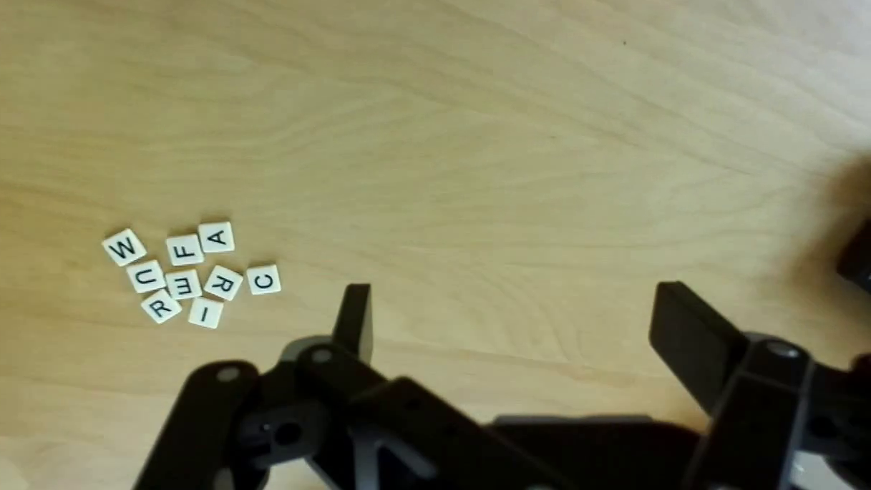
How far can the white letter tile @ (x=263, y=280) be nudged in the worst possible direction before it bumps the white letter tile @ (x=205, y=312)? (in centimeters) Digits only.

2.1

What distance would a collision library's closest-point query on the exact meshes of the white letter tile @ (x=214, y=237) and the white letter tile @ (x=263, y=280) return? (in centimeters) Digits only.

1.6

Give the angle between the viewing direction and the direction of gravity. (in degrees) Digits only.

24

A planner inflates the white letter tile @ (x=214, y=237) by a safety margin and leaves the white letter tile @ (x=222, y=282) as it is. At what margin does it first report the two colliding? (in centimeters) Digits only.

1.0

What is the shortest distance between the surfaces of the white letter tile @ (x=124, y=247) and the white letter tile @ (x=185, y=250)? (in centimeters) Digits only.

1.4

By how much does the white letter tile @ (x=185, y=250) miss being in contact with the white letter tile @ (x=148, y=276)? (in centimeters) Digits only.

0.9

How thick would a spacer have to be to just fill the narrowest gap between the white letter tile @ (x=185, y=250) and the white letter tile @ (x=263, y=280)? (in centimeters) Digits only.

2.8

